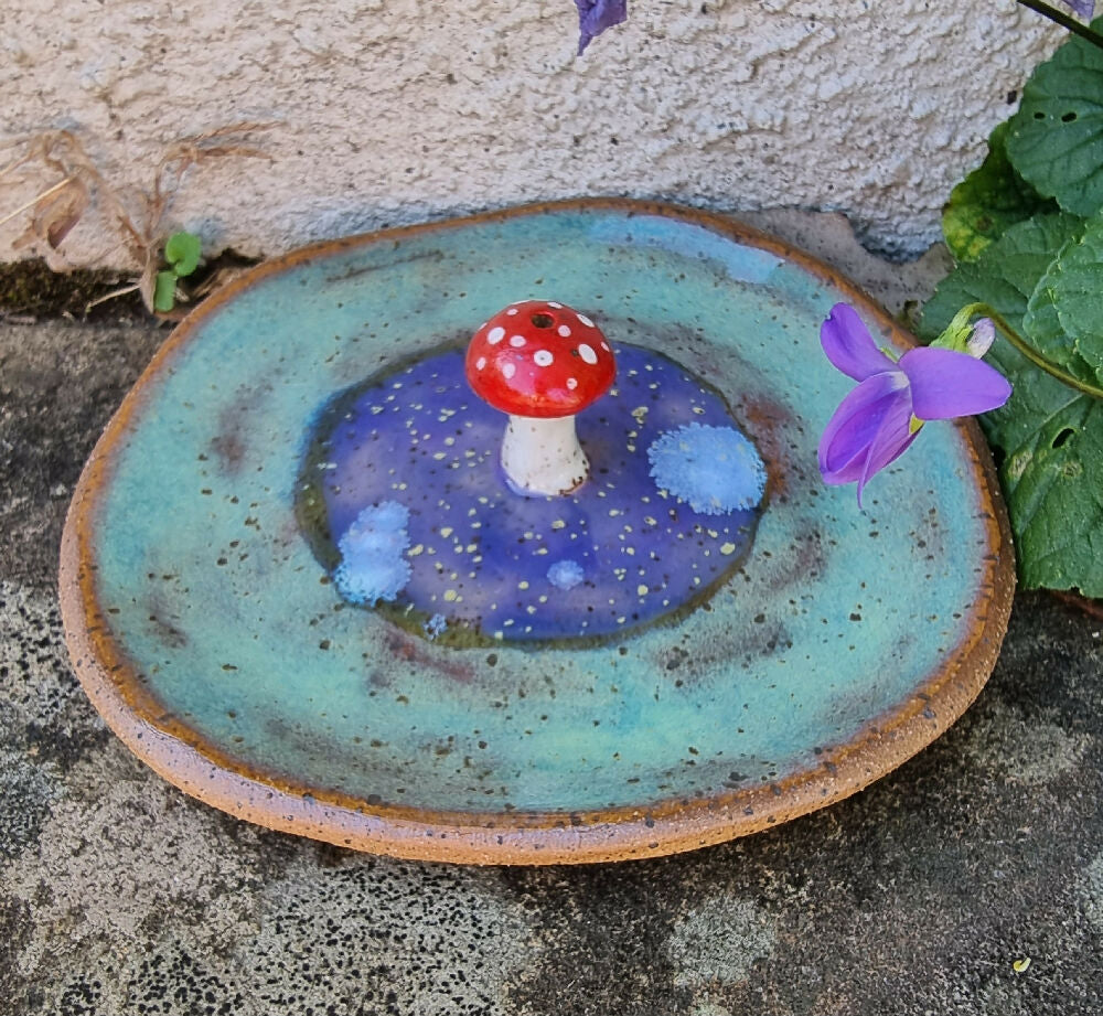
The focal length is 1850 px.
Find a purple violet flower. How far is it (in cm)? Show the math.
Location: (895, 398)
Edges: (824, 429), (985, 363)
Apparent size = sqrt((985 - 824)^2 + (429 - 363)^2) = 174 px
Physical size ≈ 2.1 cm
Distance from the camera = focal length * physical size / apparent size = 1850 * 2.1 / 174 = 22.3 cm
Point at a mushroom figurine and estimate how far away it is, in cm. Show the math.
Location: (542, 388)
Edges: (535, 300), (546, 494)
Apparent size = sqrt((546 - 535)^2 + (494 - 300)^2) = 194 px
Physical size ≈ 2.6 cm
Distance from the camera = focal length * physical size / apparent size = 1850 * 2.6 / 194 = 24.8 cm
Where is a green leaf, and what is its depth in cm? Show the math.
Location: (988, 202)
Edges: (954, 257), (1006, 124)
Apparent size = sqrt((1006 - 954)^2 + (257 - 124)^2) = 143 px
Physical size ≈ 2.3 cm
Distance from the camera = focal length * physical size / apparent size = 1850 * 2.3 / 143 = 29.8 cm
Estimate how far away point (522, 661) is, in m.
0.259
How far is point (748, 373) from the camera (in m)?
0.293
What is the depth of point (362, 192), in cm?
32.7
